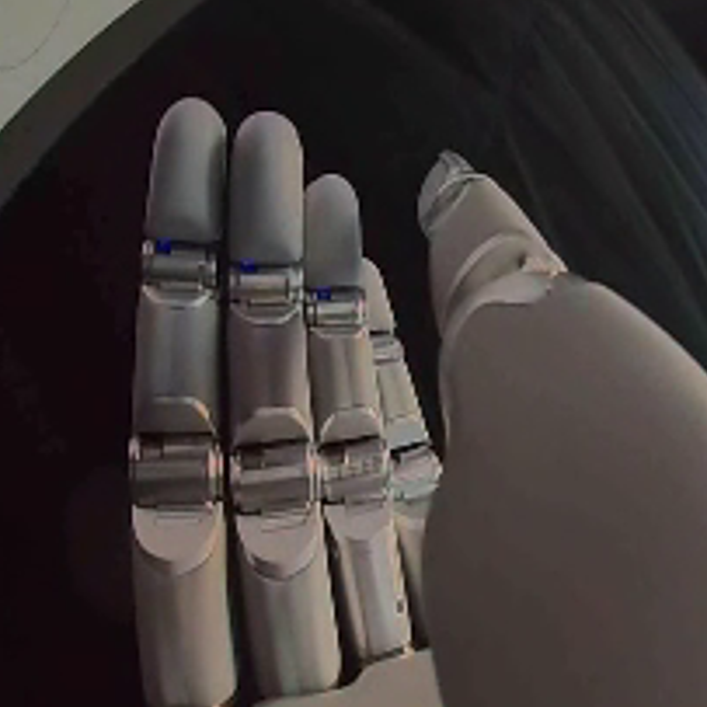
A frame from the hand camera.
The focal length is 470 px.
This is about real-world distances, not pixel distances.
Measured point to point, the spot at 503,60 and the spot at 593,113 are 37.5 cm apart.
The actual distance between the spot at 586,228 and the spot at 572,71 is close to 49.0 cm.
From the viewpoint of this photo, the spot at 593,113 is 117.5 cm away.
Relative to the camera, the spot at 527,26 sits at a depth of 113.7 cm.
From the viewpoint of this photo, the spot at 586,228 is 98.6 cm away.
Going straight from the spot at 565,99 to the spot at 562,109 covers 5.3 cm.
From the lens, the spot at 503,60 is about 101.1 cm away.
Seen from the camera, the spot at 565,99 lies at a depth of 111.5 cm.
